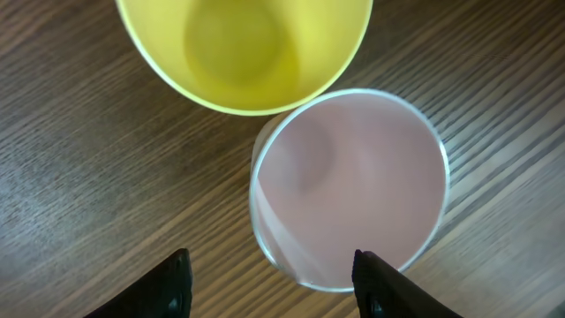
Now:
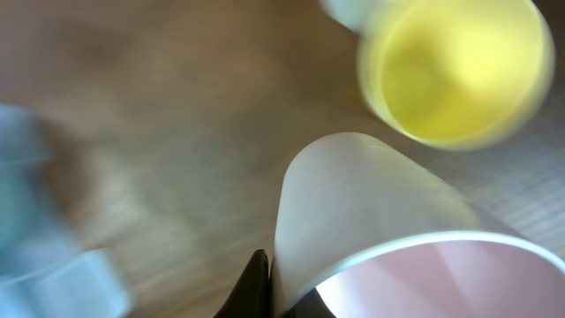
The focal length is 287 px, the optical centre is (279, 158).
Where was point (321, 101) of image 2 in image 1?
[109, 51]
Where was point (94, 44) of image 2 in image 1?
out of view
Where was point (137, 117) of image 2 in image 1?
out of view
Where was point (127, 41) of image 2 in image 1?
out of view
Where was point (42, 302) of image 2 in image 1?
out of view
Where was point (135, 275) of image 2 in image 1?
out of view
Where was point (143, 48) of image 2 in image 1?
out of view
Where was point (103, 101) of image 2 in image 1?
out of view
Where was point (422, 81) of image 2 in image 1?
[246, 20]
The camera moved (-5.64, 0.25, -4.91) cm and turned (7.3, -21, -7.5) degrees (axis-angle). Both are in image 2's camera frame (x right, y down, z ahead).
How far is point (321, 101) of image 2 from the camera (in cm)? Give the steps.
In image 1: (109, 51)
Lens distortion: small
Corrected for the turn = (109, 51) rotated by (-7.3, 21, 7.5) degrees = (244, 90)
Parallax in x = 244 − 321 = -77 px
Pixels from centre = 244 − 279 = -35 px
Depth = (focal length × move right − pixels from centre × move ahead) / parallax = (287 × (-5.64) − (-35) × (-4.91)) / (-77) = (-1618.68 − 171.85) / (-77) = -1790.53 / (-77) = 23.3 cm
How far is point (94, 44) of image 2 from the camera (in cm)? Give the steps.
In image 1: out of view, so can't triangulate
Depth by eye ≈ 26.5 cm
